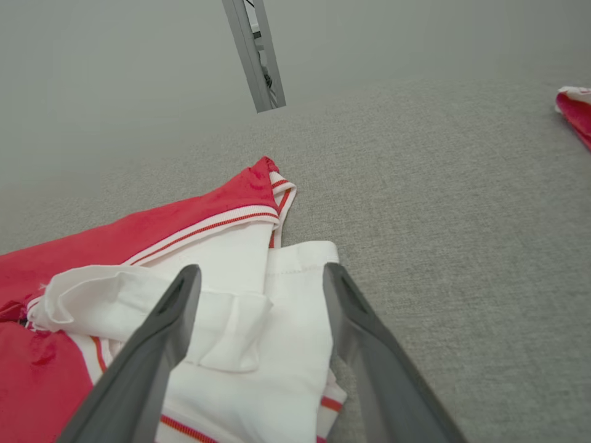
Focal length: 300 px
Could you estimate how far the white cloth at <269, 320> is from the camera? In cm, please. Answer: roughly 13.9 cm
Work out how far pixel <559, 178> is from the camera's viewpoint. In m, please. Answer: roughly 0.187 m
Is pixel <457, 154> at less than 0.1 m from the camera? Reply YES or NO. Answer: NO
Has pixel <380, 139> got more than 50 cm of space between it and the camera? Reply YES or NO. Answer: NO
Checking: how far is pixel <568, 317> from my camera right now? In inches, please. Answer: roughly 5.1 in
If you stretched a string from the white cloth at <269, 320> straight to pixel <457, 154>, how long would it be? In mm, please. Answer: roughly 168 mm
